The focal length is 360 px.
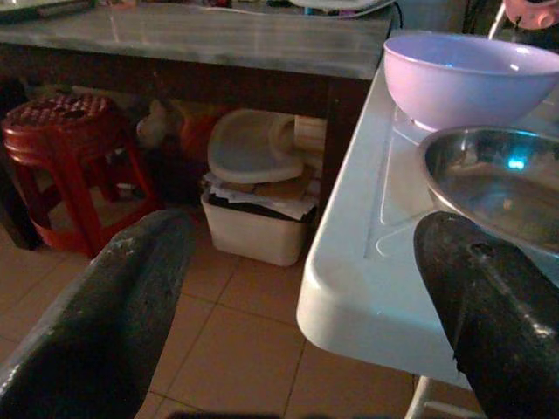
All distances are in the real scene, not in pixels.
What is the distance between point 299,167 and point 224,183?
211mm

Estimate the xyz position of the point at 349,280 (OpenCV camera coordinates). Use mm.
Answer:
(33, 34, 174)

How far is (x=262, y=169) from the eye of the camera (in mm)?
989

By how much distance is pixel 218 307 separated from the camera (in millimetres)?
977

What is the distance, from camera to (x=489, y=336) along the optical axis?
67 millimetres

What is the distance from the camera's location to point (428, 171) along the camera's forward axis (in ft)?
0.661

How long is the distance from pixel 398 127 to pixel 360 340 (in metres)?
0.212

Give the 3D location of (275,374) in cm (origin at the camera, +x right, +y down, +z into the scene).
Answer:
(-1.7, 39.3, 84.9)

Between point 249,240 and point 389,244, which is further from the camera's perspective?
point 249,240

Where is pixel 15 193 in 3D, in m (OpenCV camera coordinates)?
(-0.781, -0.050, 1.036)

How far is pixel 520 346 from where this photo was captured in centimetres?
6.0

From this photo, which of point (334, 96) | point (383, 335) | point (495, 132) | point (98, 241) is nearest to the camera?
point (383, 335)

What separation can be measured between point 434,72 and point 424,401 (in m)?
0.611

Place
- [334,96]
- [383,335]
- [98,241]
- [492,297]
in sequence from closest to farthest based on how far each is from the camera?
[492,297], [383,335], [334,96], [98,241]

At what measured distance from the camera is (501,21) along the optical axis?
66.5 cm

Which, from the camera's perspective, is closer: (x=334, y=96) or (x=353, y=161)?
(x=353, y=161)

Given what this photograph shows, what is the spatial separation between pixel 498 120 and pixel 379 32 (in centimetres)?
46.6

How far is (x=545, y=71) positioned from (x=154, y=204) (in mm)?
1067

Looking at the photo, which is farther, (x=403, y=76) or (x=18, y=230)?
(x=18, y=230)

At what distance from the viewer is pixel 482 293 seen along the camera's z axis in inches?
2.72

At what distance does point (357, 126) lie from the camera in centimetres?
32.3

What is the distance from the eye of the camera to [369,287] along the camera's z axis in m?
0.171

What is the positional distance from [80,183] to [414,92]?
896 millimetres
